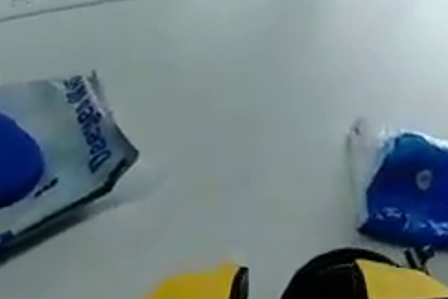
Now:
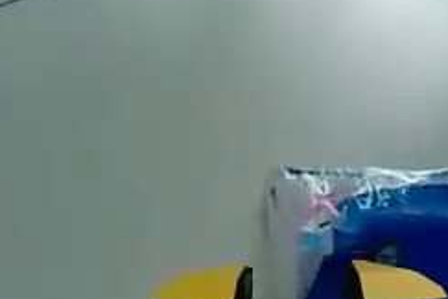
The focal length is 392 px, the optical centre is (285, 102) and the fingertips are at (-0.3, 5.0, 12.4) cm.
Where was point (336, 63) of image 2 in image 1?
[399, 68]
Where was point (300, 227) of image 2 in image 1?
[375, 144]
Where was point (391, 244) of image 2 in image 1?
[427, 169]
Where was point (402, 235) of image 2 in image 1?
[435, 165]
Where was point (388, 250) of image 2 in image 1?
[425, 172]
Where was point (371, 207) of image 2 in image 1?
[419, 139]
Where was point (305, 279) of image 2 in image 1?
[372, 172]
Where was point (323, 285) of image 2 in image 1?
[383, 178]
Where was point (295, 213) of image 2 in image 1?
[371, 139]
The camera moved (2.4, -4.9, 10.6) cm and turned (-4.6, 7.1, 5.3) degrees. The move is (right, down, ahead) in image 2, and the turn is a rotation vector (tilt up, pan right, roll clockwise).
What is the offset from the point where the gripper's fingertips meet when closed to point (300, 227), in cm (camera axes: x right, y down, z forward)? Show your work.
Same point in image 1: (375, 144)
Lens distortion: small
Corrected for the turn = (375, 144) rotated by (4.6, -7.1, -5.3) degrees = (327, 106)
Disparity in y = 106 - 227 = -121 px
Pixels from centre = 106 - 102 = 4 px
Depth = (focal length · move down - pixels from centre · move ahead) / disparity = (392 · (-4.9) - 4 · 10.6) / (-121) = (-1920.8 - 42.4) / (-121) = -1963.2 / (-121) = 16.2 cm
Right of the camera ≈ 0.6 cm
Down from the camera ≈ 5.4 cm
Offset = (right, down, depth) - fingertips = (0.6, 5.4, 16.2) - (-0.3, 5.0, 12.4) = (0.9, 0.4, 3.8) cm
Between the fingers? no
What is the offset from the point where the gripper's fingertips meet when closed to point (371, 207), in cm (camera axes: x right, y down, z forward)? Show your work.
Same point in image 1: (419, 139)
Lens distortion: small
Corrected for the turn = (419, 139) rotated by (4.6, -7.1, -5.3) degrees = (368, 97)
Disparity in y = 97 - 207 = -110 px
Pixels from centre = 97 - 102 = -5 px
Depth = (focal length · move down - pixels from centre · move ahead) / disparity = (392 · (-4.9) - (-5) · 10.6) / (-110) = (-1920.8 - (-53)) / (-110) = -1867.8 / (-110) = 17.0 cm
Right of the camera ≈ 3.9 cm
Down from the camera ≈ 4.8 cm
Offset = (right, down, depth) - fingertips = (3.9, 4.8, 17.0) - (-0.3, 5.0, 12.4) = (4.2, -0.2, 4.6) cm
Between the fingers? no
